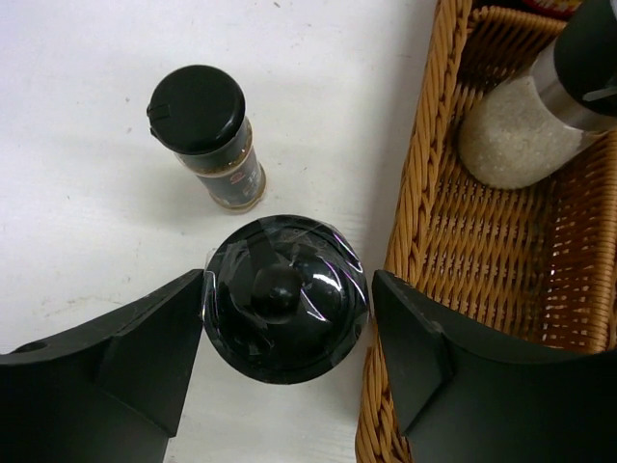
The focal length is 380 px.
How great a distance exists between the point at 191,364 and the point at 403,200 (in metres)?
0.130

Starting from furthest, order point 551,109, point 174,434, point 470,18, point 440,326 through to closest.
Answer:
point 470,18 → point 551,109 → point 174,434 → point 440,326

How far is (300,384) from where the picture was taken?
0.233m

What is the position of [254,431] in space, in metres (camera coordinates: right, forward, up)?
(-0.028, 0.228, -0.119)

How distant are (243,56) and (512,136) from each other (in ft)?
0.630

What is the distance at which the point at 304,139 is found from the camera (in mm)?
265

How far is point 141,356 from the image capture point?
0.085 metres

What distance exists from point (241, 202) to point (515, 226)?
0.585 feet

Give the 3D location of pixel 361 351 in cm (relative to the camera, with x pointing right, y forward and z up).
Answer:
(3.8, 23.6, -7.2)

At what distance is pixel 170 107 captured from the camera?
6.15 inches

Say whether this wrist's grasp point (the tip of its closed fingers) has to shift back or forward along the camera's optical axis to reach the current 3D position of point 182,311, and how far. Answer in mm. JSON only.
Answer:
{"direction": "back", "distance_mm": 35}

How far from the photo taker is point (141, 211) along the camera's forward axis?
255mm

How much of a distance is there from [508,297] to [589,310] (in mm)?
50

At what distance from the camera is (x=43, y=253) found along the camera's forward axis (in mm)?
251

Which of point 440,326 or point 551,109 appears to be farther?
point 551,109

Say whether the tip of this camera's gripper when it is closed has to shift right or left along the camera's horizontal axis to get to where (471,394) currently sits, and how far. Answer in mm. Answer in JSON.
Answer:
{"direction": "right", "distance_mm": 33}

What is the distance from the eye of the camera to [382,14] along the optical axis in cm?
28.3

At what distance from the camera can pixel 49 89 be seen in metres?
0.274

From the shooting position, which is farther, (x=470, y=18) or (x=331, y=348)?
(x=470, y=18)

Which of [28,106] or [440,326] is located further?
[28,106]

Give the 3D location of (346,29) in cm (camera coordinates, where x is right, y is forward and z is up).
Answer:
(3.4, 28.1, 15.6)

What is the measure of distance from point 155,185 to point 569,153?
0.251 metres

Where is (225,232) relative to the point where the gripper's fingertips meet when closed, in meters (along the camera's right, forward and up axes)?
(-0.046, 0.103, 0.019)

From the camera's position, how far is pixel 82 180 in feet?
0.853

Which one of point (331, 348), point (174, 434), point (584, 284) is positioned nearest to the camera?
point (174, 434)

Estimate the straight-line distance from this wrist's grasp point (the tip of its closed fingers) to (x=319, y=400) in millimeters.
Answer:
118
